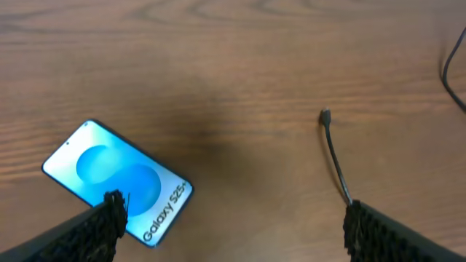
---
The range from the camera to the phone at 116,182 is 10.1 in.
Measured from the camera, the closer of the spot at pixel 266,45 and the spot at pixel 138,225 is the spot at pixel 138,225.
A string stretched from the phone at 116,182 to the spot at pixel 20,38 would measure 11.0 in.
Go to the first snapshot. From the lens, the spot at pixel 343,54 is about 14.8 in away.
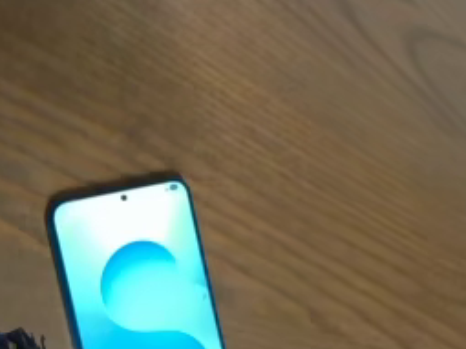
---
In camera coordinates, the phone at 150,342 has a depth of 11.9 in.
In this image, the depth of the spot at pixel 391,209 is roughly 17.1 in.
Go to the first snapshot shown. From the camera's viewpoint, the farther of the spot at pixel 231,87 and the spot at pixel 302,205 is the spot at pixel 231,87.
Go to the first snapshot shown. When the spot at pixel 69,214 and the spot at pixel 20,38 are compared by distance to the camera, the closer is the spot at pixel 69,214.
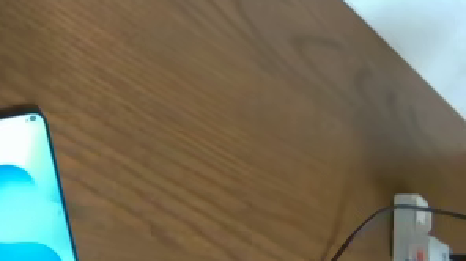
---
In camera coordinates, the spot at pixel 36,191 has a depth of 11.7 in.
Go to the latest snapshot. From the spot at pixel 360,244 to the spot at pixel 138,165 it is 13.5 in.
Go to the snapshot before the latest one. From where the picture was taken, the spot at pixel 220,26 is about 14.5 in away.
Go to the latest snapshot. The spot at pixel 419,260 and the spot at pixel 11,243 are 20.1 in apart.
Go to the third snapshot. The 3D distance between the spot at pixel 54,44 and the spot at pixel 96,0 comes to 2.1 in.
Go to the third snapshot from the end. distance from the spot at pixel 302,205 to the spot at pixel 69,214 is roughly 9.9 in
